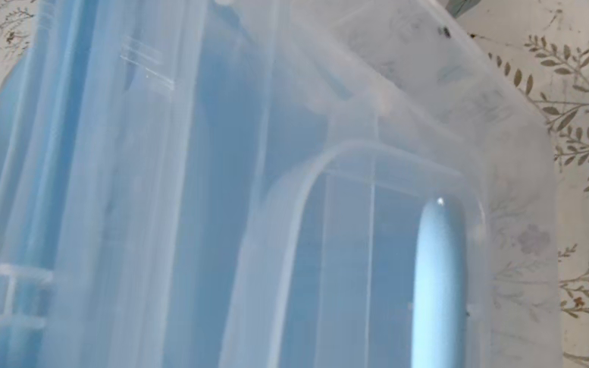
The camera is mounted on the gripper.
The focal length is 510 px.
Is the point at column 195, row 54 nearer the camera than the point at column 452, row 6 is? Return a boolean.

True

How far back from the lens is the point at column 123, row 101? Measure in meters. Digits only.

0.121

Estimate depth: the point at column 461, row 360. Measure in meters. Digits only.

0.072

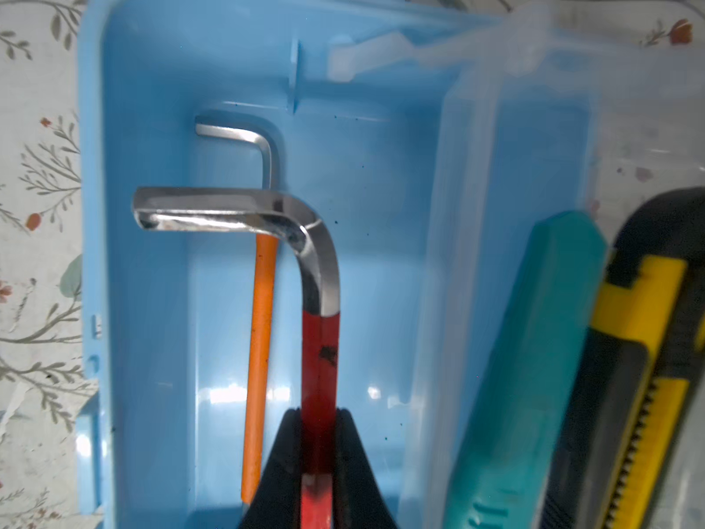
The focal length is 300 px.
Is the point at column 222, row 474 nearer the camera than the point at column 647, row 251 is? Return a boolean.

False

How far back from the lens is the point at column 9, row 180? Measure in meters. Digits only.

0.122

Estimate depth: the point at column 301, row 152. Measure in meters. Digits only.

0.151

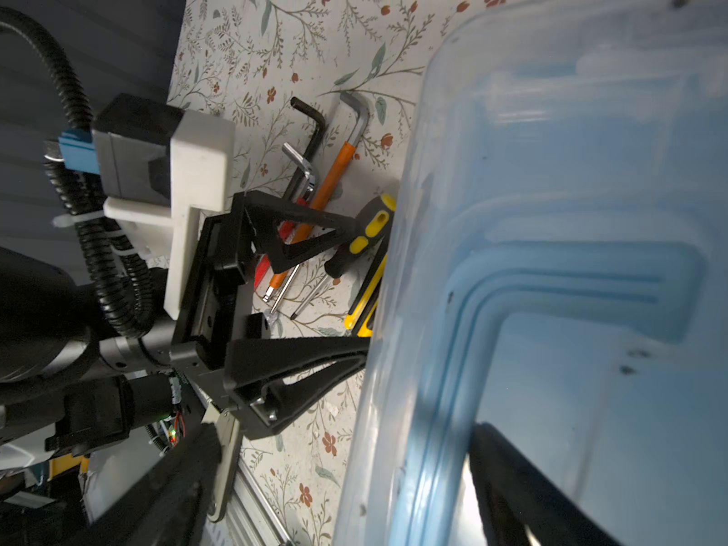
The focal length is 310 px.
Is the point at column 292, row 186 nearer the camera than the point at column 386, row 111 is? Return a boolean.

False

How far back from the lens is the point at column 174, row 418? Measure in meters. Digits only.

0.428

Estimate depth: the point at column 262, row 405. Measure in meters. Digits only.

0.151

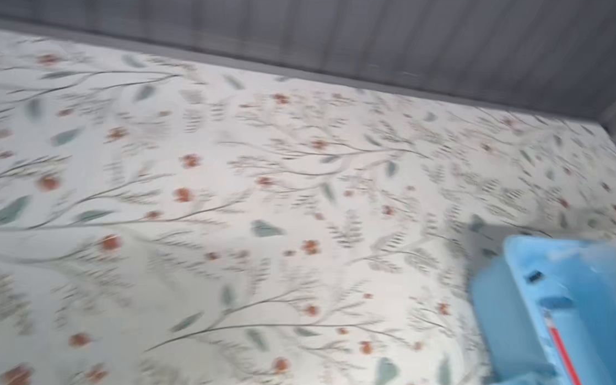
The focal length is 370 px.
Is the point at column 297, row 314 nearer the camera than the point at column 299, row 142 is? Return a boolean.

True

How far back from the lens is the point at column 116, row 59? Measure in meters. Digits only.

0.428

Estimate depth: the point at column 138, row 309. Measure in meters. Digits only.

0.277

